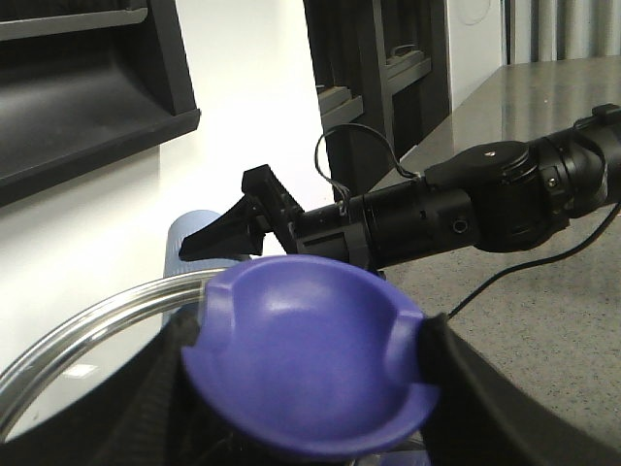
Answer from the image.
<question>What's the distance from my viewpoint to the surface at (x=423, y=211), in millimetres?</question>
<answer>322 millimetres.</answer>
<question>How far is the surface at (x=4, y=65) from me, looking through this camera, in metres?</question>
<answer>Estimated at 0.399 metres.</answer>
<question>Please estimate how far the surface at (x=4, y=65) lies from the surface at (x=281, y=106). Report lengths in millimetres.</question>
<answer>I get 448 millimetres.</answer>
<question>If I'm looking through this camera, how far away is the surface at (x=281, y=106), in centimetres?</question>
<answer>It's 79.4 centimetres away.</answer>
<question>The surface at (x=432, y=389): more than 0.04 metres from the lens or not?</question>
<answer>Yes.</answer>
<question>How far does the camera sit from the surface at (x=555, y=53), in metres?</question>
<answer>Maybe 2.283 metres.</answer>
